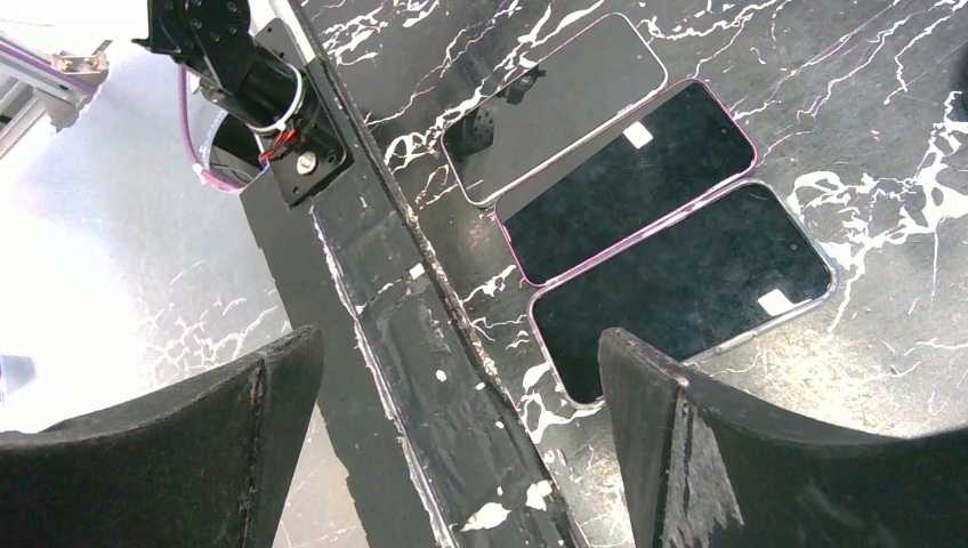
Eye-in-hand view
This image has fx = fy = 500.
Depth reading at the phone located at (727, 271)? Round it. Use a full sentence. The camera sees the phone located at (727, 271) at a depth of 0.26 m.
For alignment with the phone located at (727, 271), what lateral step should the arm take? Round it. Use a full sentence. The horizontal offset in the image from the tool tip to the phone located at (727, 271) is 0.14 m right.
